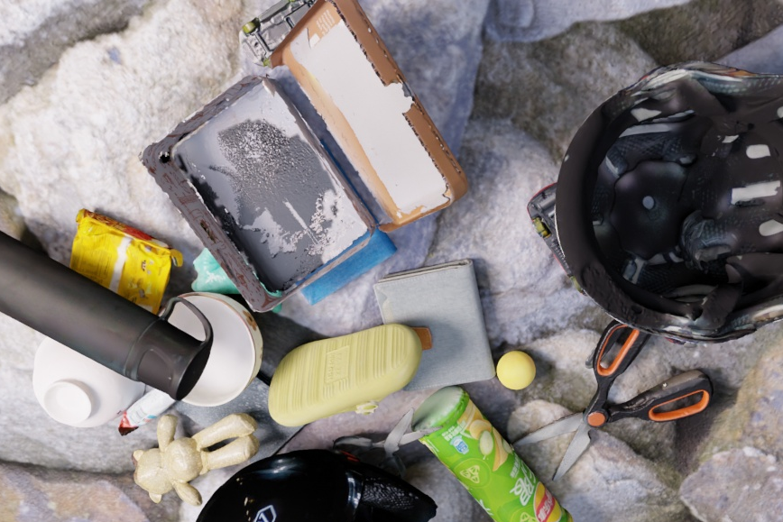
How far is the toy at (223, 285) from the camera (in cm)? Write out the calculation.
Edge pixels: (200, 252), (279, 312)
Real size: about 9.9 cm
Size in pixels = sqrt((279 - 200)^2 + (312 - 252)^2) = 99 px
Focal length: about 830 px
Depth = focal length * real size / size in pixels = 830 * 9.9 / 99 = 83.0 cm
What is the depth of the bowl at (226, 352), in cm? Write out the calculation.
Edge pixels: (212, 293), (212, 406)
Real size: about 11.4 cm
Size in pixels = 406 - 293 = 113 px
Depth = focal length * real size / size in pixels = 830 * 11.4 / 113 = 83.7 cm
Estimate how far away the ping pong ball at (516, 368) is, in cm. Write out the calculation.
Edge pixels: (495, 370), (536, 370)
Real size: about 4.3 cm
Size in pixels = 536 - 495 = 41 px
Depth = focal length * real size / size in pixels = 830 * 4.3 / 41 = 87.0 cm
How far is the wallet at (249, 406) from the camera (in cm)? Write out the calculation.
Edge pixels: (185, 425), (265, 373)
Real size: about 10.4 cm
Size in pixels = sqrt((265 - 185)^2 + (425 - 373)^2) = 95 px
Depth = focal length * real size / size in pixels = 830 * 10.4 / 95 = 90.9 cm
